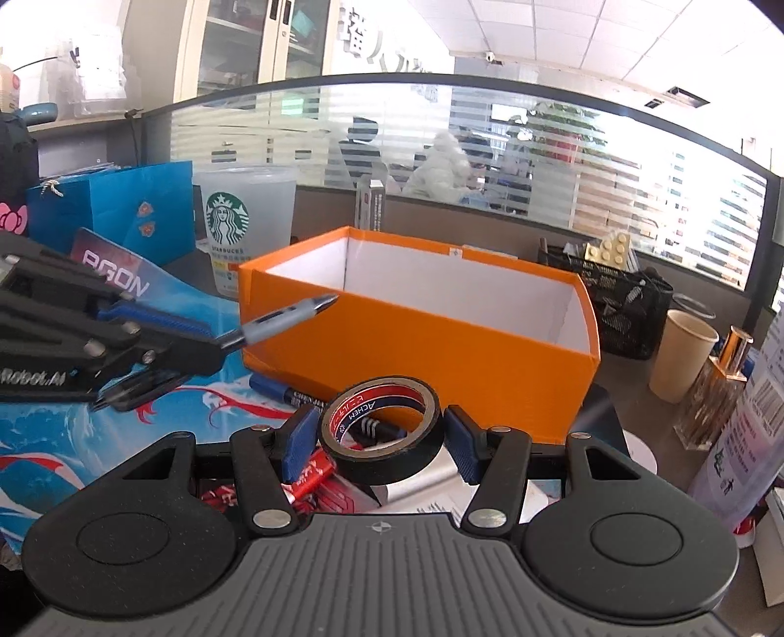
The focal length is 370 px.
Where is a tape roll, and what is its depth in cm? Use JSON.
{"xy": [393, 463], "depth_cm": 12.0}
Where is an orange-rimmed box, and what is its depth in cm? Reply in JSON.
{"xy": [502, 334], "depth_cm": 21.3}
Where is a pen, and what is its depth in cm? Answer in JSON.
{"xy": [377, 429], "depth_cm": 26.3}
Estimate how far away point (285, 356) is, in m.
0.296
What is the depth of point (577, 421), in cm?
29.5
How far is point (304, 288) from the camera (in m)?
0.264
